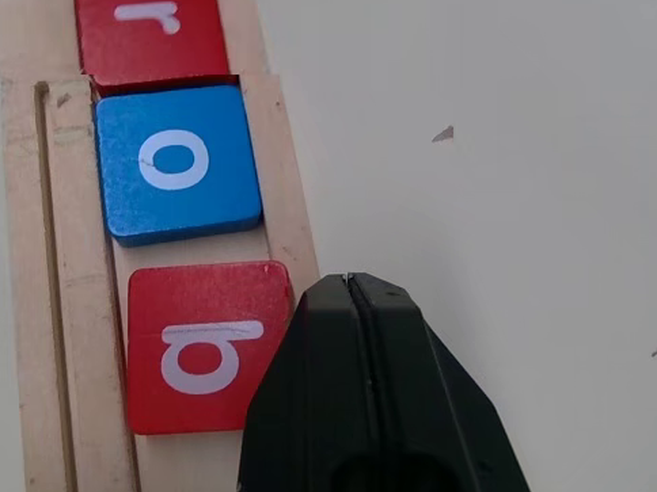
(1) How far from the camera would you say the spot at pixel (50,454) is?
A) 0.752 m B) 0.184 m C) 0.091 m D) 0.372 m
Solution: C
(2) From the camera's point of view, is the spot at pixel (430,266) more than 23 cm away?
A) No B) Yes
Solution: A
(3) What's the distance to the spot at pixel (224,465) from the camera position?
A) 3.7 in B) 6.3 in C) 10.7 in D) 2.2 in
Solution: A
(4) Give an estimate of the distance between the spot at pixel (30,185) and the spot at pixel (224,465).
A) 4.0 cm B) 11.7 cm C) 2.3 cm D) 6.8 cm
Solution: D
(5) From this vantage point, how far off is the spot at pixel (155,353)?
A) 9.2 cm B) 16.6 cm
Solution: A
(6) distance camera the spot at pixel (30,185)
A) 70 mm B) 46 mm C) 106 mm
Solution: C
